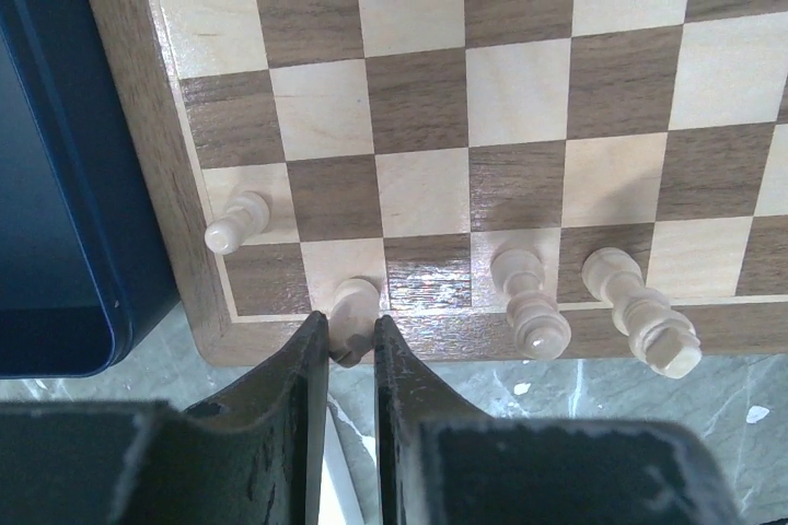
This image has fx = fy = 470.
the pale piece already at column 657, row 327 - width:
1.5 cm
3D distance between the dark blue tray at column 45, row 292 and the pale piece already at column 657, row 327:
25.1 cm
